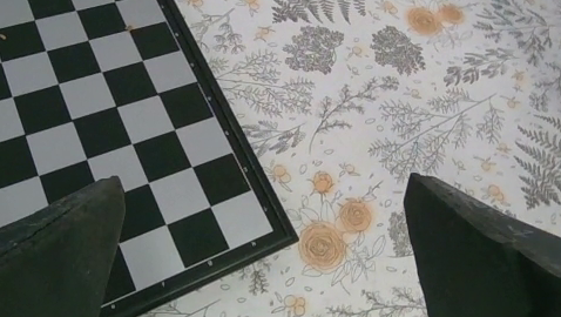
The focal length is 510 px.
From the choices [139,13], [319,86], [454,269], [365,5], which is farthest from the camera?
[365,5]

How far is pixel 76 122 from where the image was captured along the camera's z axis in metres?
0.391

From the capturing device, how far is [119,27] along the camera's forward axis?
43.9 cm

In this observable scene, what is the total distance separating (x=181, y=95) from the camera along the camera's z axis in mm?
422

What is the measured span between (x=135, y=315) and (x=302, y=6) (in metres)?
0.342

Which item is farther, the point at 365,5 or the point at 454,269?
the point at 365,5

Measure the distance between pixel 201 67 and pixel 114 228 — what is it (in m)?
0.311

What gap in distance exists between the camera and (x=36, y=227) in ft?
0.322

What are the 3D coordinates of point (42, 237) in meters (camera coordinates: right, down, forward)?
(-0.047, 0.015, 0.099)

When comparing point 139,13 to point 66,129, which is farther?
point 139,13

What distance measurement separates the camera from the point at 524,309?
83 mm

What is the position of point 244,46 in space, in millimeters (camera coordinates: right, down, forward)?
(-35, -109, 483)

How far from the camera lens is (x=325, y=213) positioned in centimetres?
42.6

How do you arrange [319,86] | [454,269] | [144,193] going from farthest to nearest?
[319,86], [144,193], [454,269]

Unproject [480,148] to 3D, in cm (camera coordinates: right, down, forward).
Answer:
(19.3, -1.0, 49.1)

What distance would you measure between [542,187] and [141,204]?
370mm

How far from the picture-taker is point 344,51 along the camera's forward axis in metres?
0.508

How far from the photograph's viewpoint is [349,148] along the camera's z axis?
458mm

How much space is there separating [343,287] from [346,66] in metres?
0.216

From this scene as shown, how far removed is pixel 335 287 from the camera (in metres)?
0.401

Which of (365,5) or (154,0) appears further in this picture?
(365,5)

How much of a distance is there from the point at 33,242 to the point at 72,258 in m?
0.019

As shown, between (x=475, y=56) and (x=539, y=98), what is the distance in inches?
3.09
